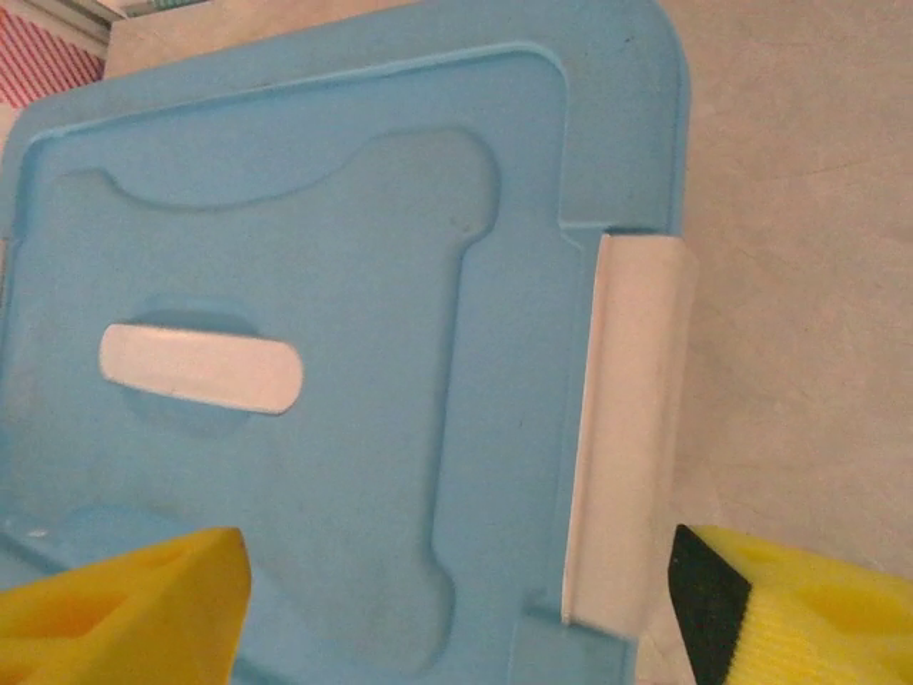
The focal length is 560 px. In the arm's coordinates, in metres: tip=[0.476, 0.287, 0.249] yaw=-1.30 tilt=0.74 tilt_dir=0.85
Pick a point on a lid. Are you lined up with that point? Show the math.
Lid: pixel (357, 357)
Where the gripper would land, going straight down: (552, 510)
Error right in the picture ≈ -0.061 m
Error up in the picture ≈ 0.042 m
Picture right, in the arm's axes = (cos(yaw), sin(yaw)) = (cos(-1.30), sin(-1.30)) = (0.267, -0.964)
Picture up, in the arm's axes = (-sin(yaw), cos(yaw)) = (0.964, 0.267)
Move = error right × picture right + error up × picture up = -0.061 × (0.267, -0.964) + 0.042 × (0.964, 0.267) = (0.024, 0.070) m
Goal = tip + move = (0.476, 0.287) + (0.024, 0.070) = (0.500, 0.357) m
Distance to move = √(0.024² + 0.070²) = 0.074 m
Lined up (within 0.02 m)? 0.074 ≥ 0.02, so no
